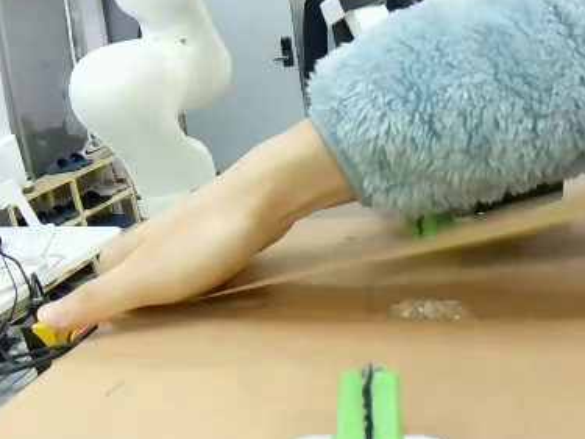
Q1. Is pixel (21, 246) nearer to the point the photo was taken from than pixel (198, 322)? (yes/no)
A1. No

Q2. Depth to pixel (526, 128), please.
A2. 21.4 cm

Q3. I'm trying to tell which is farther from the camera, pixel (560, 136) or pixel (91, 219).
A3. Pixel (91, 219)

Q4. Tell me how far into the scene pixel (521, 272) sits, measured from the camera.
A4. 24.4 cm

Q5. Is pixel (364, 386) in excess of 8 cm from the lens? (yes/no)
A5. Yes

